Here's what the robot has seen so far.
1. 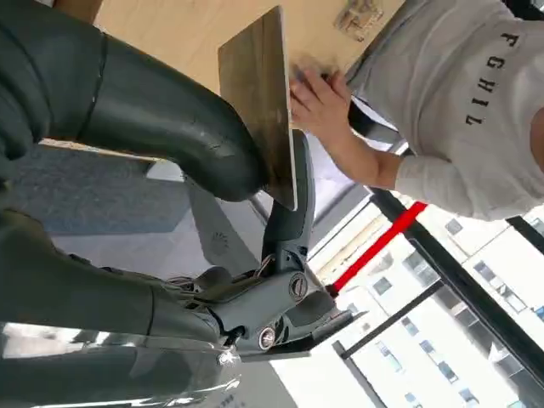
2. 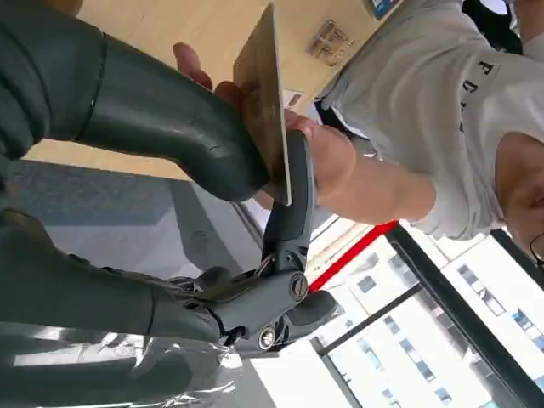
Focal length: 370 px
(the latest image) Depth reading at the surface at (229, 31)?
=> 1.4 feet
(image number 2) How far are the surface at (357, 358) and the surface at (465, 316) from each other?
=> 4.0 feet
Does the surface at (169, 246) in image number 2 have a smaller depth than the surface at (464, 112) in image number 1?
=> no
